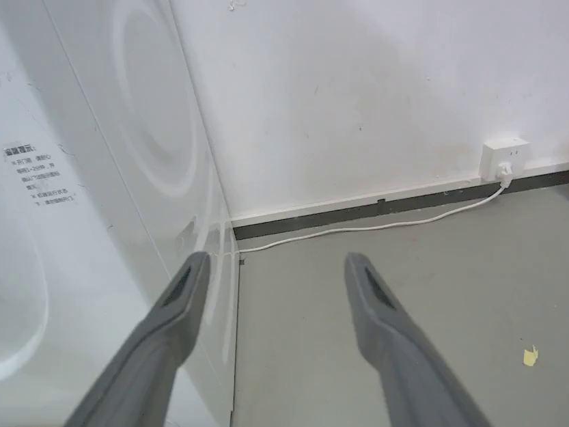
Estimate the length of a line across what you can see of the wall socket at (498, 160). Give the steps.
True size ≈ 11.4 cm
Endpoints: (480, 160), (527, 160)
Size in the image = 527 − 480 = 47 px
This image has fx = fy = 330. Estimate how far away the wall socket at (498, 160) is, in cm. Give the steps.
Depth = focal length × true size ÷ size in the image = 330 × 11.4 ÷ 47 = 80.0 cm
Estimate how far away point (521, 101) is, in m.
0.745
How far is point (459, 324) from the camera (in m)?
0.610
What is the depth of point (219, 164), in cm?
80.4
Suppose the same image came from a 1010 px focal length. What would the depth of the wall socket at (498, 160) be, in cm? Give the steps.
Depth = focal length × true size ÷ size in the image = 1010 × 11.4 ÷ 47 = 245.0 cm
